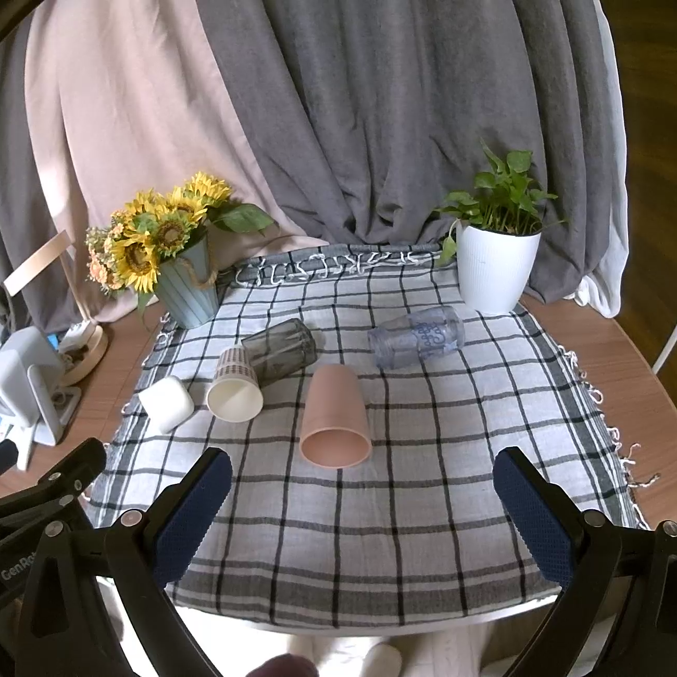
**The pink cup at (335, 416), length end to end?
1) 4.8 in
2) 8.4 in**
1) 4.8 in

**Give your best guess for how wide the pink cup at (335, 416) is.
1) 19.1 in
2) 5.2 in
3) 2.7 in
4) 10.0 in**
3) 2.7 in

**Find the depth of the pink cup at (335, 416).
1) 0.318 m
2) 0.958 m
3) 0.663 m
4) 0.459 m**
1) 0.318 m

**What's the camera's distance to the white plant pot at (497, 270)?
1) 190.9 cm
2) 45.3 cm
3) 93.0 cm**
2) 45.3 cm

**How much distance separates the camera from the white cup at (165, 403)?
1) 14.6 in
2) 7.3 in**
1) 14.6 in

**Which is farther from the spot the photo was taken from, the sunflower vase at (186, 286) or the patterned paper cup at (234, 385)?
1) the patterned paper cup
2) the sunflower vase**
2) the sunflower vase

